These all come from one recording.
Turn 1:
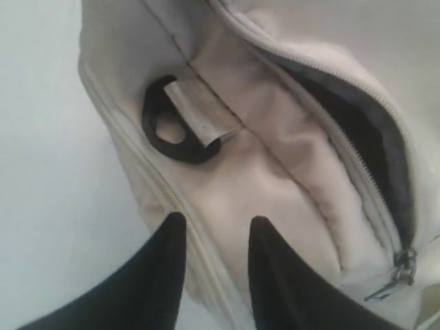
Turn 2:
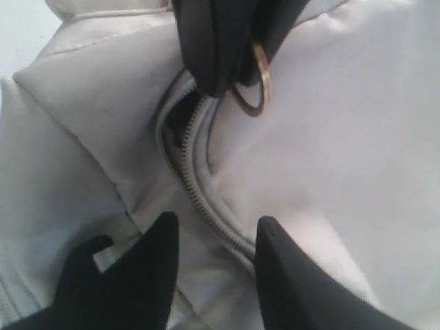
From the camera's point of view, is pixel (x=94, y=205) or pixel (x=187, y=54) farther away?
pixel (x=94, y=205)

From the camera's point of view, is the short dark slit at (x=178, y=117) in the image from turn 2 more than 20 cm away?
no

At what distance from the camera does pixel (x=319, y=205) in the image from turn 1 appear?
15.4 cm

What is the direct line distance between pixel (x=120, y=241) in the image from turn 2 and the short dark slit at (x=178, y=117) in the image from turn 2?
5.3 cm

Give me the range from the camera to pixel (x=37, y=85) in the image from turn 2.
12.2 cm

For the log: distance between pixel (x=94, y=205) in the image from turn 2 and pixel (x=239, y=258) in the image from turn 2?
5.9 cm

